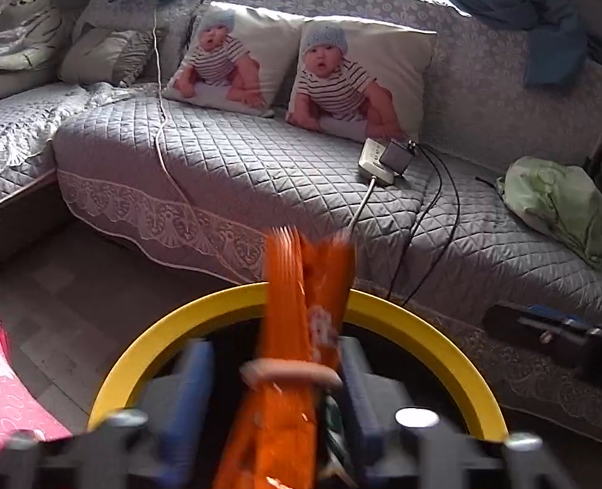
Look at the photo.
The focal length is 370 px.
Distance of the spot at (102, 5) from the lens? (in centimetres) 131.6
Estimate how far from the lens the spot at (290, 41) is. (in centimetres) 101.8
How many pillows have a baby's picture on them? Two pillows.
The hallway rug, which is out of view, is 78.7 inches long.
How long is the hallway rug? The hallway rug is 78.7 inches long.
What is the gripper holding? It is holding a crumpled orange wrapper with a band around it.
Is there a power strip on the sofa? Yes, there is a white power strip on the sofa.
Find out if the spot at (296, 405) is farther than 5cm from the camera Yes
